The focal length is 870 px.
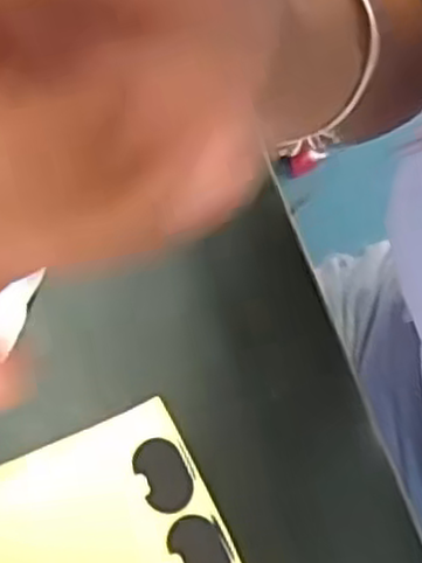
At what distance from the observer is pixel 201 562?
0.333 m

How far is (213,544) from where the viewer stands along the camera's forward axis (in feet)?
1.098

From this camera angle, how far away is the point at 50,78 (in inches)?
4.26

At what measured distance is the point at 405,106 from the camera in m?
0.343

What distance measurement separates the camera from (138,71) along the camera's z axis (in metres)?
0.111

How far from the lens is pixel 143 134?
11.5cm

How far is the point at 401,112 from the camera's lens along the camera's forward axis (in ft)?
1.130

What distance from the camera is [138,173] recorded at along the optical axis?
0.386 ft
